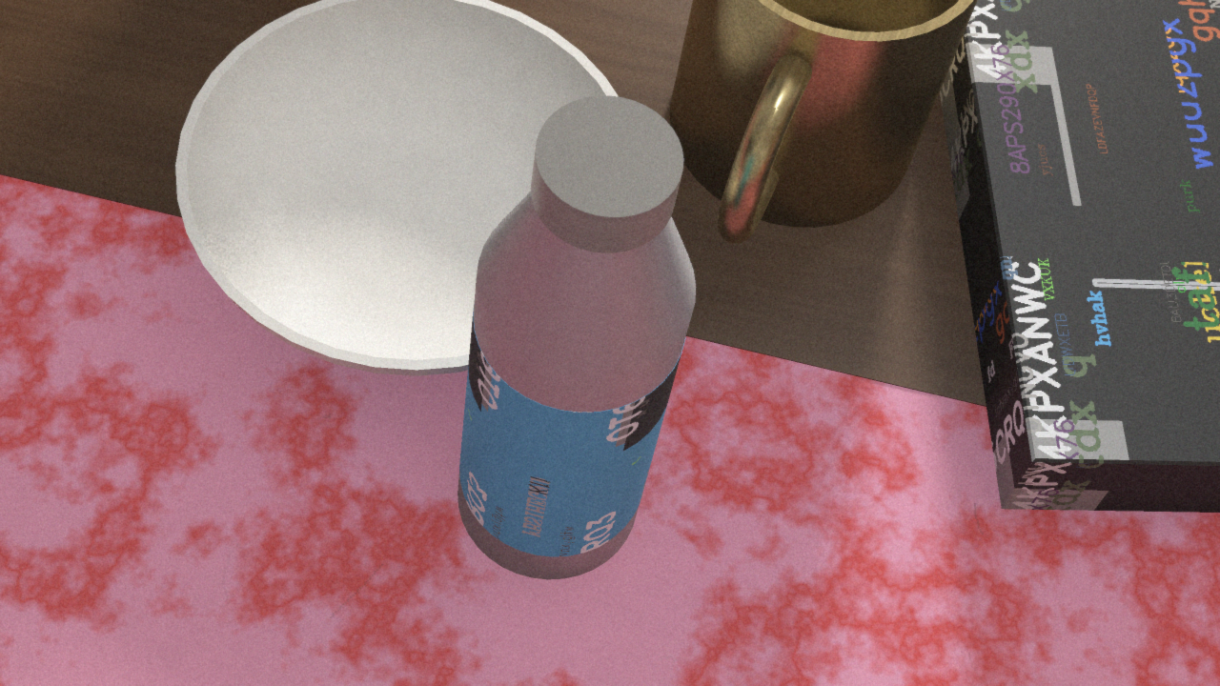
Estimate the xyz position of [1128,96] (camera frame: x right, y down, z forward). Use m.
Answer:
(0.155, -0.074, 0.573)

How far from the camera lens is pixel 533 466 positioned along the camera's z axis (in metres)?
0.453

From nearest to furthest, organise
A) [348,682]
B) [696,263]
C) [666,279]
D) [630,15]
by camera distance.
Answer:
[666,279]
[348,682]
[696,263]
[630,15]

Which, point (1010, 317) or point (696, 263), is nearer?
point (1010, 317)

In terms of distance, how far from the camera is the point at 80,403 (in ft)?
1.704

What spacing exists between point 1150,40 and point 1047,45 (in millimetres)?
33

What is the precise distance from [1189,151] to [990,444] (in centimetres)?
10.8

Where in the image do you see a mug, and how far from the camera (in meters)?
(829,92), 0.518 meters

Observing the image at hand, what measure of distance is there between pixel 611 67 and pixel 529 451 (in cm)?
18.6

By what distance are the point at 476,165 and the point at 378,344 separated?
7.0cm

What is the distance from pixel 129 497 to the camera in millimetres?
507

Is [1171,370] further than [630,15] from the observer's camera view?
No

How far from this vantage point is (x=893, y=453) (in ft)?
1.767

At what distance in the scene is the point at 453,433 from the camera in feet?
1.729

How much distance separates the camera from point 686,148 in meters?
0.575

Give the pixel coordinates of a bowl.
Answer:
(370, 170)

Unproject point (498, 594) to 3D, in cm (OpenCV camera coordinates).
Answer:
(-2.9, 6.6, 50.5)

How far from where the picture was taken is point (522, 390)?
0.426 metres

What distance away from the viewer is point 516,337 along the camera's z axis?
413 millimetres
